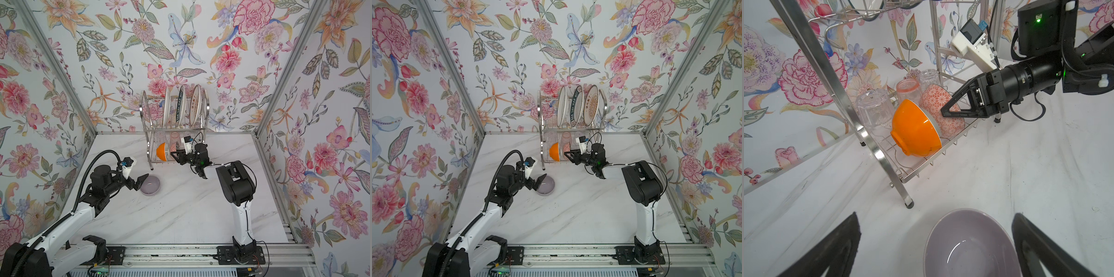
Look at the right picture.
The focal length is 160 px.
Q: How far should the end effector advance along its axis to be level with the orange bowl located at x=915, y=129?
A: ~6.9 in.
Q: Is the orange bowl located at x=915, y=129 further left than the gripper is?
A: Yes.
